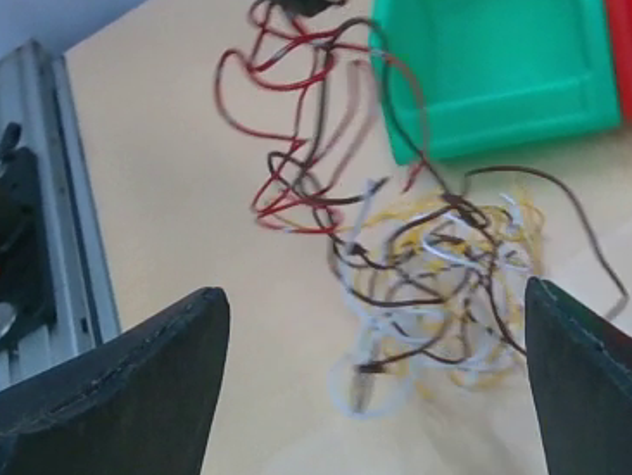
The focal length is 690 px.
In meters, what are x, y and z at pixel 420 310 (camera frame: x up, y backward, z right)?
(-0.037, -0.345, 0.053)

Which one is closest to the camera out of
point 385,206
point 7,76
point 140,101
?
point 385,206

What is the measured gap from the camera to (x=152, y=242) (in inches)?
18.54

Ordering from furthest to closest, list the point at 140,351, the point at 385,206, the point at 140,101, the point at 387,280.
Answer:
the point at 140,101 → the point at 385,206 → the point at 387,280 → the point at 140,351

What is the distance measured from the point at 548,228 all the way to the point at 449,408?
10.4cm

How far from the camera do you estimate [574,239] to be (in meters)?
0.328

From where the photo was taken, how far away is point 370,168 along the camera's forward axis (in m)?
0.419

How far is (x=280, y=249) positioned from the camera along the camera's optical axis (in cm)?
41.4

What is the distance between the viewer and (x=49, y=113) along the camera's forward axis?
0.630 meters

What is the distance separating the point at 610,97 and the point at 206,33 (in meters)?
0.387

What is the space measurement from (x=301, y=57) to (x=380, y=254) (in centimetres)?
20.9

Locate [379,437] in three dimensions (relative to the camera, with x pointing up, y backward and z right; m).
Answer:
(-0.092, -0.318, 0.030)

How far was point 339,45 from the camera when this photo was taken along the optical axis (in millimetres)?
477

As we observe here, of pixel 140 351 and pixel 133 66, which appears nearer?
pixel 140 351

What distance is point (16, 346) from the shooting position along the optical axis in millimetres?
461

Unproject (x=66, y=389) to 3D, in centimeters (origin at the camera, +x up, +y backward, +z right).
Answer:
(-2.0, -9.3, -3.2)

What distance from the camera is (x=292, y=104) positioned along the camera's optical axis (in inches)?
19.28

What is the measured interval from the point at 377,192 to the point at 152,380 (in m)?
0.308

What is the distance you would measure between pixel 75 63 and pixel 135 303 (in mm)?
335

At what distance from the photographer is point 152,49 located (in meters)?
0.626

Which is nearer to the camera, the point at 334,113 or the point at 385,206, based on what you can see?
the point at 385,206

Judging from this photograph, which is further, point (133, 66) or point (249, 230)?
point (133, 66)

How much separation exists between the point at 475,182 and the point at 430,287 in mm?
70
